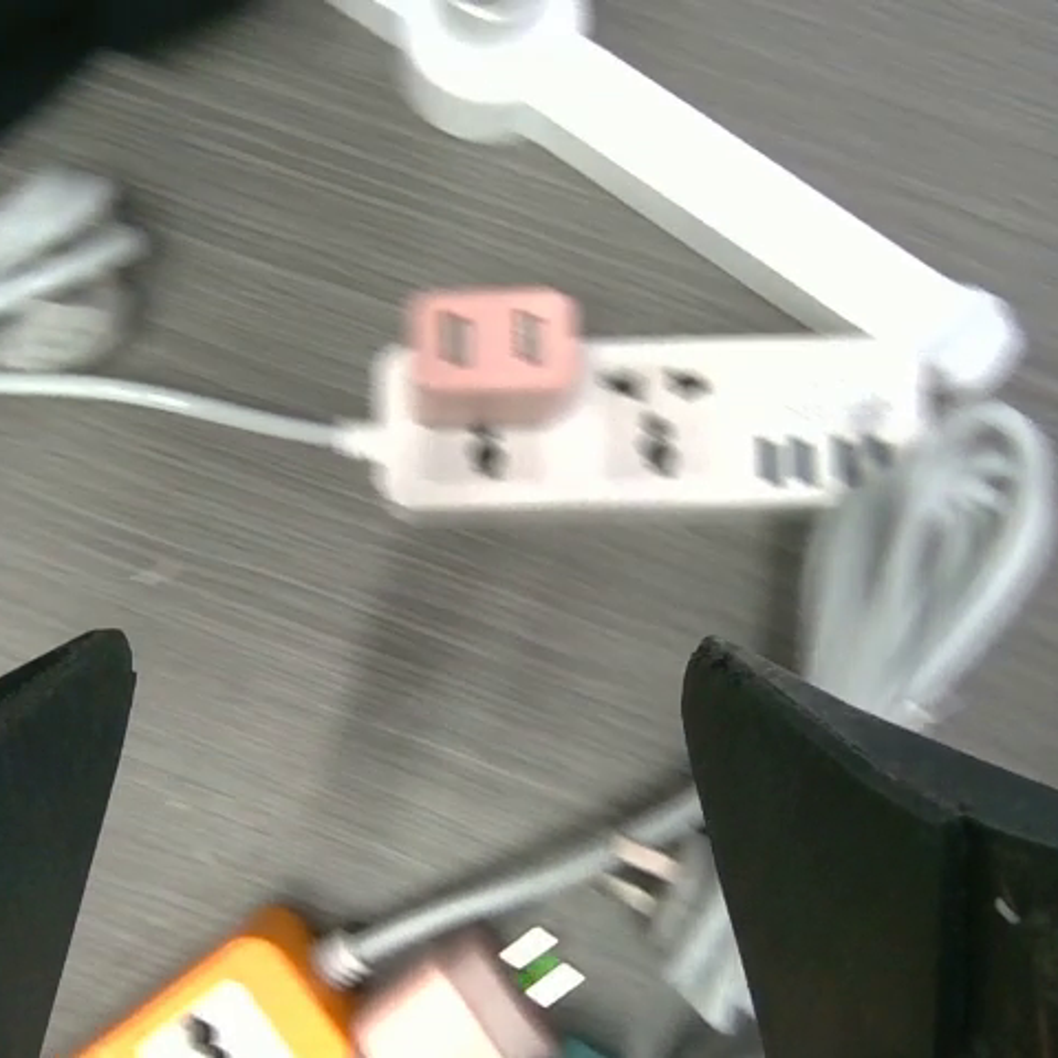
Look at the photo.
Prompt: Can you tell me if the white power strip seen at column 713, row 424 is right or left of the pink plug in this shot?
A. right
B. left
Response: A

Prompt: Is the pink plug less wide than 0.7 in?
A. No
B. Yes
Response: A

